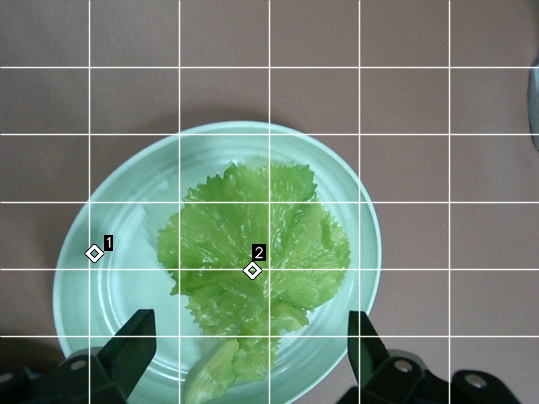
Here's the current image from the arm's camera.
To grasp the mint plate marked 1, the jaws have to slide left.
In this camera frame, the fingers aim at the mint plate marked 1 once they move up.
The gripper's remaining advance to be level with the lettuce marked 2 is 0.045 meters.
